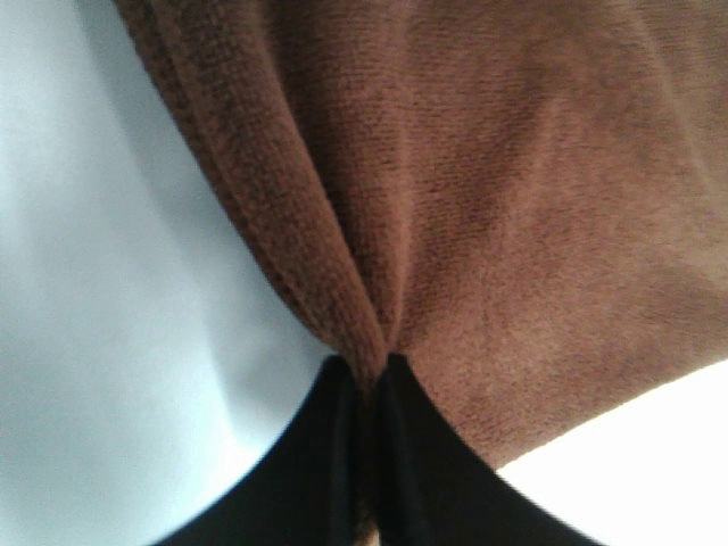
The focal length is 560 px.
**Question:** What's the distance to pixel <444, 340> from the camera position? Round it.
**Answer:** 15 centimetres.

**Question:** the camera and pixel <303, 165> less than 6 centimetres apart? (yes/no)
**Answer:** No.

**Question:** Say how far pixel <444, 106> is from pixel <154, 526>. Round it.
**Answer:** 13 centimetres.

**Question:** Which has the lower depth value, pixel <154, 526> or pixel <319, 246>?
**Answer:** Pixel <319, 246>.

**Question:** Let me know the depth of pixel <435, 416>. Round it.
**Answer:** 9 centimetres.

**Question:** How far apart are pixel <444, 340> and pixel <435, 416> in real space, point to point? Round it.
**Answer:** 6 centimetres.

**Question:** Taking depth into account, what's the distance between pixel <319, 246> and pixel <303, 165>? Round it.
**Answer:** 2 centimetres.

